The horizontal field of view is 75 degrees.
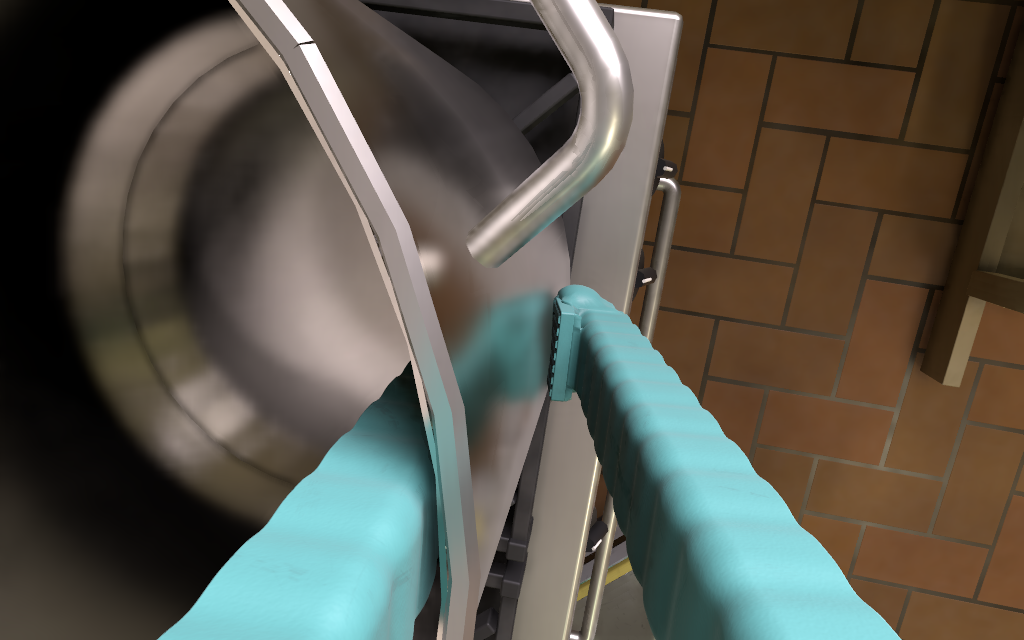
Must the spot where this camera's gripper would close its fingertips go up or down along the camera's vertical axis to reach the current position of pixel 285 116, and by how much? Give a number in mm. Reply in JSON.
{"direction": "up", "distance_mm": 135}

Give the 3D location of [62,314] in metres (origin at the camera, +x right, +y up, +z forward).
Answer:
(-0.275, 0.003, 0.405)

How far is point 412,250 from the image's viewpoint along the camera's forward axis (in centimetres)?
10.5

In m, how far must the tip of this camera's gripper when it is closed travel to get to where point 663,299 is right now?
1.038

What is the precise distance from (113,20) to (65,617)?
0.930 ft

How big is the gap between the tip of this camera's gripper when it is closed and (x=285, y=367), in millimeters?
226

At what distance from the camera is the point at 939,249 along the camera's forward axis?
3.964 feet

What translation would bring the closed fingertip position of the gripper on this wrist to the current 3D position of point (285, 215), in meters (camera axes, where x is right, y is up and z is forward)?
(-0.161, 0.075, 0.126)

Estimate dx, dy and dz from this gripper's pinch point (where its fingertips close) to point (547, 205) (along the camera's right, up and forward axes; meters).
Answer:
(-0.007, 0.030, -0.173)

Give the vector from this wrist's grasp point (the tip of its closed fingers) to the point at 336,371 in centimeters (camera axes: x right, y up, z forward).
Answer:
(-13.2, -2.7, 14.4)

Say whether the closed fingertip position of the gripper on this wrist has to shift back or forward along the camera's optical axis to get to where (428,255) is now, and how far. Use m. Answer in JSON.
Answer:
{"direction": "back", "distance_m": 0.178}

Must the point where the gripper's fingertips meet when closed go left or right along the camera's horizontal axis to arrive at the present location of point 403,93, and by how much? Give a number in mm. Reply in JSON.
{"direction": "left", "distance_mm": 40}

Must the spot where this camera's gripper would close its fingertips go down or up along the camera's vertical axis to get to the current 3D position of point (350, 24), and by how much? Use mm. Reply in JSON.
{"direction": "up", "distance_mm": 77}

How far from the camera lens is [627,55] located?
0.427 metres

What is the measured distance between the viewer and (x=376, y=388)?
0.445 m

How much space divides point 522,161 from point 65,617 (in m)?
0.303

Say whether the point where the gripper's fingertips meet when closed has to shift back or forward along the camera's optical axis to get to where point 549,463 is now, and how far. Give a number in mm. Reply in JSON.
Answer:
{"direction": "forward", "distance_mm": 191}

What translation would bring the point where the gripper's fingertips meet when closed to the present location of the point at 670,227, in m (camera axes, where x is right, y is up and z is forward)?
(0.152, 0.105, 0.392)

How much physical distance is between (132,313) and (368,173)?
43.3 cm

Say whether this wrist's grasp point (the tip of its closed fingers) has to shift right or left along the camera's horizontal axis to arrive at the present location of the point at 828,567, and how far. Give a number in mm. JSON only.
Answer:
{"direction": "right", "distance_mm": 35}
